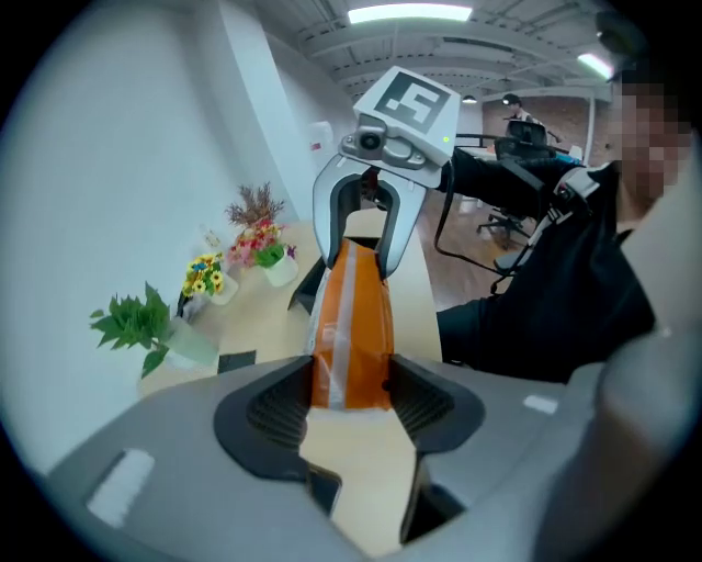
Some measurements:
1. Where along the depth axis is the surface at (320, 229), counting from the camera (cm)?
roughly 15.4 cm
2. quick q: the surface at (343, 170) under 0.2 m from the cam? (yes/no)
yes
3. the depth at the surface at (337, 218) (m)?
roughly 0.156 m
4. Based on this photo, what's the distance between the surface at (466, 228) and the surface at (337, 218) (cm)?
roughly 227.5 cm
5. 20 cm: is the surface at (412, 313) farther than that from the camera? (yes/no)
yes
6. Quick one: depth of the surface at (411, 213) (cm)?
roughly 14.3 cm
